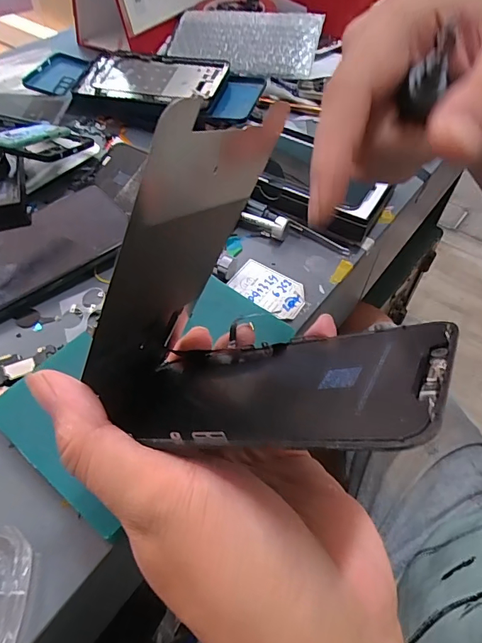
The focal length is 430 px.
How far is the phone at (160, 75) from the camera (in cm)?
46.9
